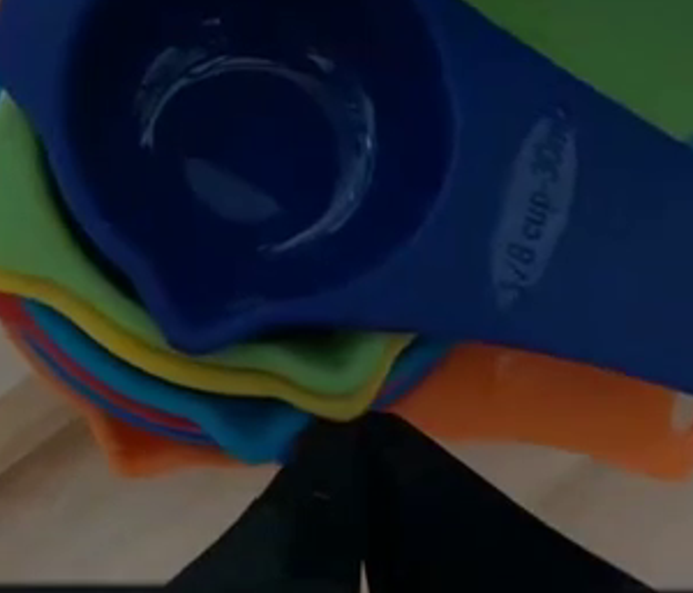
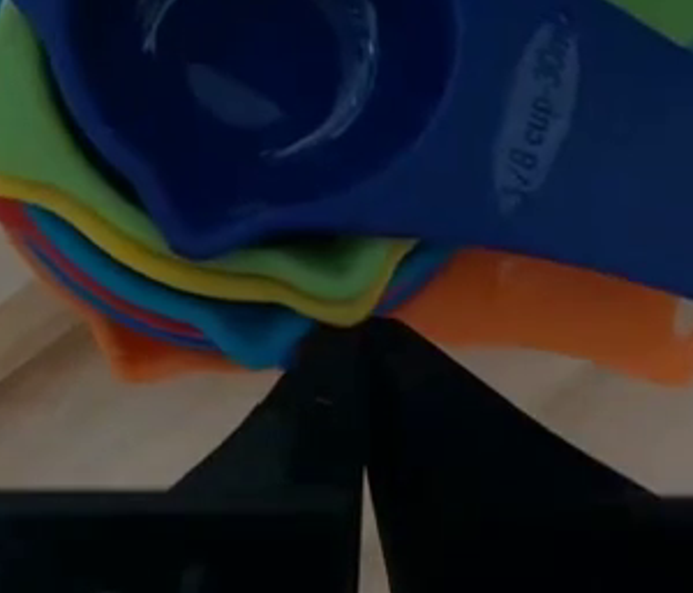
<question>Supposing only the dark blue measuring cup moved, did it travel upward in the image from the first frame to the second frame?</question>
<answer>yes</answer>
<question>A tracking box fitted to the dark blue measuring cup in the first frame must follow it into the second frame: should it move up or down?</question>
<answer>up</answer>
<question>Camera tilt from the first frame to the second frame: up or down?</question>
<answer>down</answer>
